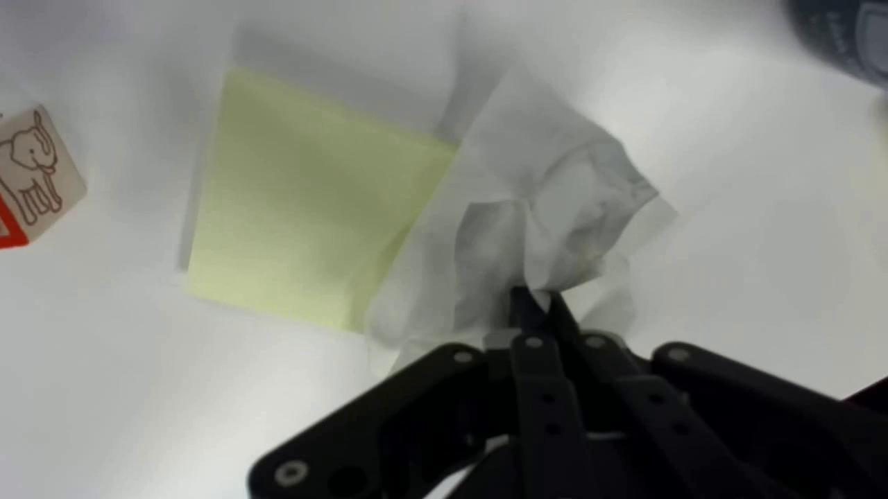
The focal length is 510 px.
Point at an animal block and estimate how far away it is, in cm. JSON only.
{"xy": [38, 166], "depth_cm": 14.0}
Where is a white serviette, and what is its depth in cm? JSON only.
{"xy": [576, 200], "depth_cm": 14.8}
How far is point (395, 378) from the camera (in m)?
0.112
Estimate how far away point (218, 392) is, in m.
0.213
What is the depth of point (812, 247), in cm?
19.9
